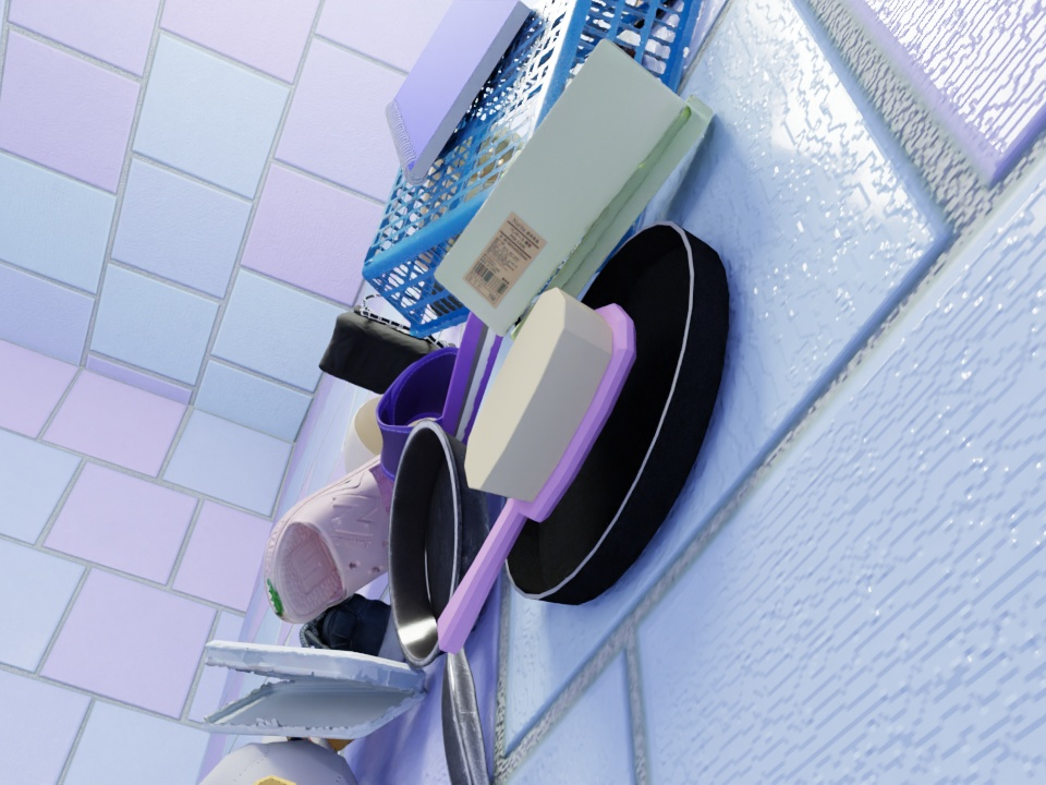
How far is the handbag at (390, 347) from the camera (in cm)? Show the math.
Edges: (319, 366), (445, 344)
Real size across the view ≈ 14.7 cm
Size in pixels = √((445 − 319)² + (366 − 344)²) = 128 px
Focal length ≈ 1000 px
Depth = focal length × real size ÷ size in pixels = 1000 × 14.7 ÷ 128 = 114.8 cm
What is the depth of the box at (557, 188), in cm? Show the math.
Edges: (660, 79), (482, 321)
Real size across the view ≈ 19.5 cm
Size in pixels = √((660 − 482)² + (321 − 79)²) = 300 px
Depth = focal length × real size ÷ size in pixels = 1000 × 19.5 ÷ 300 = 65.0 cm
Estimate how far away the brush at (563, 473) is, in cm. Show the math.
Edges: (628, 314), (453, 653)
Real size across the view ≈ 21.8 cm
Size in pixels = √((628 − 453)² + (653 − 314)²) = 382 px
Depth = focal length × real size ÷ size in pixels = 1000 × 21.8 ÷ 382 = 57.1 cm
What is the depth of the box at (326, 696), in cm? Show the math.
Edges: (205, 662), (424, 681)
Real size across the view ≈ 18.2 cm
Size in pixels = √((424 − 205)² + (681 − 662)²) = 220 px
Depth = focal length × real size ÷ size in pixels = 1000 × 18.2 ÷ 220 = 82.7 cm
